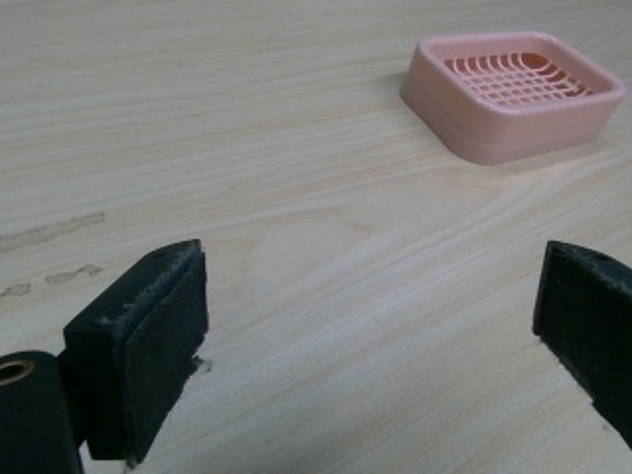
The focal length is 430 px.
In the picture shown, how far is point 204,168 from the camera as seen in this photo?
0.209 m

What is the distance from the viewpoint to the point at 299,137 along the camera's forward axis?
23.5cm

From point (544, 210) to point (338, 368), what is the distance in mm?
146

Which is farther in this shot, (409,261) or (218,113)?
(218,113)

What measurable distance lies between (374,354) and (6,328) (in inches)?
5.00

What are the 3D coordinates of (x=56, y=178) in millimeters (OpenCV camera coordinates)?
(-115, -26, 194)

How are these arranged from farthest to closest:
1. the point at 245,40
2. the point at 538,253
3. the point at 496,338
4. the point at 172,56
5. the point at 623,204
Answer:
the point at 245,40 > the point at 172,56 > the point at 623,204 > the point at 538,253 > the point at 496,338

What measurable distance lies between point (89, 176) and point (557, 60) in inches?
11.78

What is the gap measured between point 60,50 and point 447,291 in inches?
10.16

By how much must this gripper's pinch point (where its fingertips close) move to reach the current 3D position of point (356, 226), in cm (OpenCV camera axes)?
(0.4, -1.3, 8.5)

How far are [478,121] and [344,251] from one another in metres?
0.108

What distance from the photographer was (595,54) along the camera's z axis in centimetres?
36.4

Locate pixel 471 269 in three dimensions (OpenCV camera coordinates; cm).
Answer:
(7.0, 1.5, 19.0)

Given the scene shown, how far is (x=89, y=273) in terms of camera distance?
165mm

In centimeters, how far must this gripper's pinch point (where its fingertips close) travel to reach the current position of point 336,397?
5.8

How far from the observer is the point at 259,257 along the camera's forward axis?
18.0 centimetres

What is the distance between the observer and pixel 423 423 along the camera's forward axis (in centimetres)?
14.4

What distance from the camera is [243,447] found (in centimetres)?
13.3

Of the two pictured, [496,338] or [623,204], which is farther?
[623,204]

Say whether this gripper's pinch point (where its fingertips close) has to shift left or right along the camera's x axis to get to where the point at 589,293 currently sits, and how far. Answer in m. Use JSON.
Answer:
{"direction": "right", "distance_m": 0.037}

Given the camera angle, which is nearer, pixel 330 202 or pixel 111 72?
pixel 330 202

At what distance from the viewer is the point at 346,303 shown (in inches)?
6.74

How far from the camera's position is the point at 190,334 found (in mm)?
89

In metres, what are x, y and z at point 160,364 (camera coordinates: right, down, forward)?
(-0.027, 0.022, 0.076)

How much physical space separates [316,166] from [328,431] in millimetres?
129

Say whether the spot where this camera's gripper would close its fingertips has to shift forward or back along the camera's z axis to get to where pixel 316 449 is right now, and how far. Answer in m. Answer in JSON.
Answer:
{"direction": "forward", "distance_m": 0.022}

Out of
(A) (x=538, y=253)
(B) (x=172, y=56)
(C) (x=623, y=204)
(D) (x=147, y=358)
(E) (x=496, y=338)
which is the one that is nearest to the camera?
(D) (x=147, y=358)
